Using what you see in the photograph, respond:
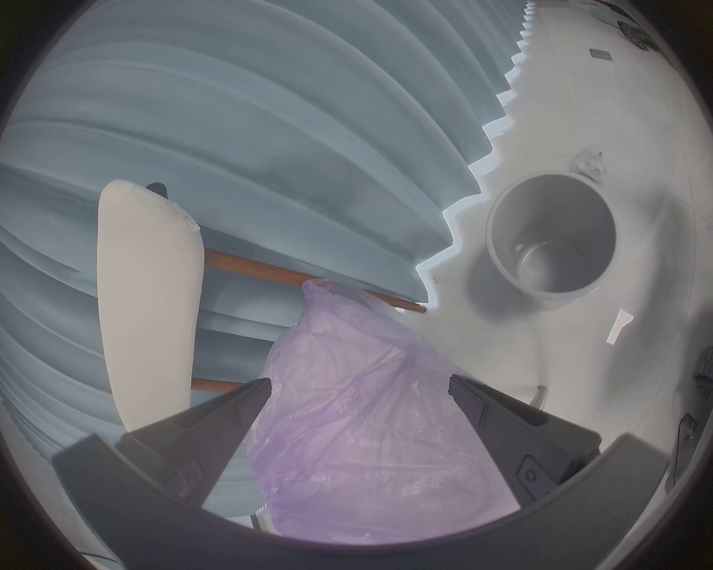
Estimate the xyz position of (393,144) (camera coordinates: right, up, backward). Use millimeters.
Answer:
(89, 339, -396)

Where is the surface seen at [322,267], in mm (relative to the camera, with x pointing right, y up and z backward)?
(-64, 36, -364)

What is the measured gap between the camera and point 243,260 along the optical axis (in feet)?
0.91

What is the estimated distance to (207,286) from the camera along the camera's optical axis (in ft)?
1.06

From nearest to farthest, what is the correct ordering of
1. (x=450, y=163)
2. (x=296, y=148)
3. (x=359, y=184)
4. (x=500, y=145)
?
(x=296, y=148), (x=359, y=184), (x=450, y=163), (x=500, y=145)

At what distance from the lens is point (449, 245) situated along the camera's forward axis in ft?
1.74

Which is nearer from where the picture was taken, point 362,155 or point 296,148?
point 296,148

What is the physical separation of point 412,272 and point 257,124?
0.55 meters

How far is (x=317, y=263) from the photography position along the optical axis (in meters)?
0.36

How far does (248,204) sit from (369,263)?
0.962ft

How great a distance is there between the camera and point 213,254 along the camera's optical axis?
0.820ft

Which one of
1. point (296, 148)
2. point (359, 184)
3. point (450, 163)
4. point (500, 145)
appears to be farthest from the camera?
point (500, 145)

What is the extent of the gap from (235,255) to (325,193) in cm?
21.6

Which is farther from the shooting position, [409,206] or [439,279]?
[439,279]

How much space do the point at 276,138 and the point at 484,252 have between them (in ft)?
1.99

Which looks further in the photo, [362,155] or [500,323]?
[500,323]

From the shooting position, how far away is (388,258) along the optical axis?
1.765ft

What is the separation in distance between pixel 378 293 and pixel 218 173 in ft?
1.44

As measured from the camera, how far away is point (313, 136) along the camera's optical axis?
0.27 m

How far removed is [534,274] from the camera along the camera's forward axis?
1.180 ft

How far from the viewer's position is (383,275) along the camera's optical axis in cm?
48.4

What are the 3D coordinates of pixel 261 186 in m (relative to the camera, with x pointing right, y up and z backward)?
(-0.193, 0.204, -0.344)

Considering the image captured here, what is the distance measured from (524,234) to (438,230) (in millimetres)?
218
